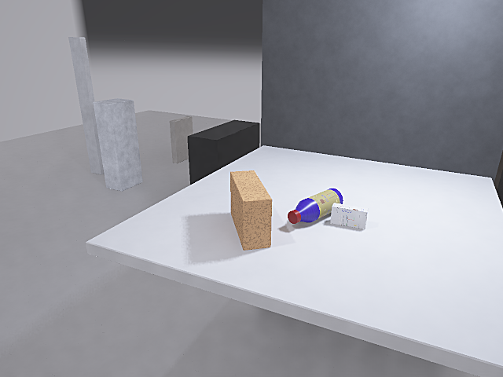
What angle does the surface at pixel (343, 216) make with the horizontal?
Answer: 90 degrees
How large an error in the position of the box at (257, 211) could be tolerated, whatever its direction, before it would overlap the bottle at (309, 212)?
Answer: 5.9 cm
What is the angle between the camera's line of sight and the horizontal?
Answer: 22 degrees
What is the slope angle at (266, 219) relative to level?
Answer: 90 degrees
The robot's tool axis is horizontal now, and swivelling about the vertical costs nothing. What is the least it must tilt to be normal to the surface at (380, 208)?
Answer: 90 degrees
